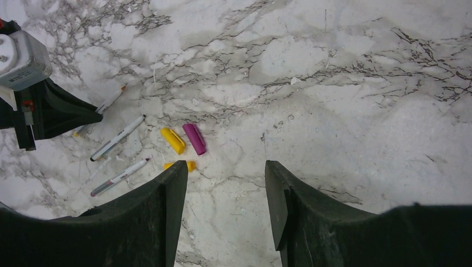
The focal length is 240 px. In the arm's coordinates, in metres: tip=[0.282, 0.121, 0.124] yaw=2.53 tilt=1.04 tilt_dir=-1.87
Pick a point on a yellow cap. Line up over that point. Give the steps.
Yellow cap: pixel (171, 136)
Spot straight below the gripper: (280, 160)
Gap right in the picture ≈ -0.137 m
Gap up in the picture ≈ 0.030 m
Picture right, in the arm's axes = (cos(yaw), sin(yaw)) = (cos(2.53), sin(2.53)) = (-0.819, 0.574)
Picture up, in the arm's axes = (-sin(yaw), cos(yaw)) = (-0.574, -0.819)
Move = gap right × picture right + gap up × picture up = -0.137 × (-0.819, 0.574) + 0.030 × (-0.574, -0.819) = (0.095, -0.103) m
Goal = tip + move = (0.282, 0.121) + (0.095, -0.103) = (0.377, 0.018) m
Length of the move = √(0.095² + (-0.103)²) = 0.140 m
Already lined up (within 0.02 m)? 0.140 ≥ 0.02, so no
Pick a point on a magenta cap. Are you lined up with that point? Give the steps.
Magenta cap: pixel (191, 129)
Spot straight below the gripper: (280, 160)
Gap right in the picture ≈ -0.105 m
Gap up in the picture ≈ 0.037 m
Picture right, in the arm's axes = (cos(yaw), sin(yaw)) = (cos(2.53), sin(2.53)) = (-0.819, 0.574)
Picture up, in the arm's axes = (-sin(yaw), cos(yaw)) = (-0.574, -0.819)
Move = gap right × picture right + gap up × picture up = -0.105 × (-0.819, 0.574) + 0.037 × (-0.574, -0.819) = (0.065, -0.091) m
Goal = tip + move = (0.282, 0.121) + (0.065, -0.091) = (0.347, 0.030) m
Length of the move = √(0.065² + (-0.091)²) = 0.112 m
Lined up (within 0.02 m)? 0.112 ≥ 0.02, so no
